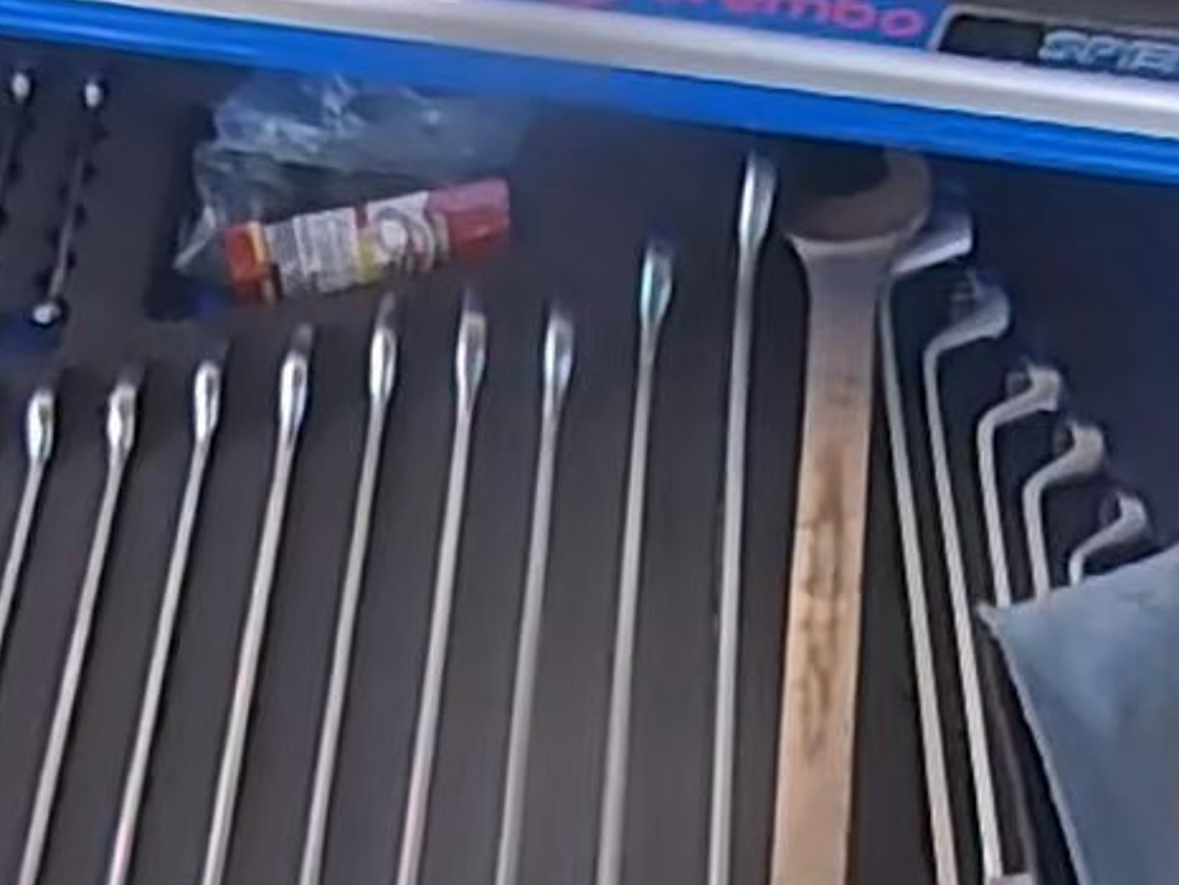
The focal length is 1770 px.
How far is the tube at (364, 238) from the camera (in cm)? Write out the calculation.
Edges: (222, 271), (511, 218)
True span ≈ 10.3 cm
Apparent span = √((511 − 222)² + (271 − 218)²) = 294 px
Depth = focal length × true span / apparent span = 1770 × 10.3 / 294 = 62.0 cm
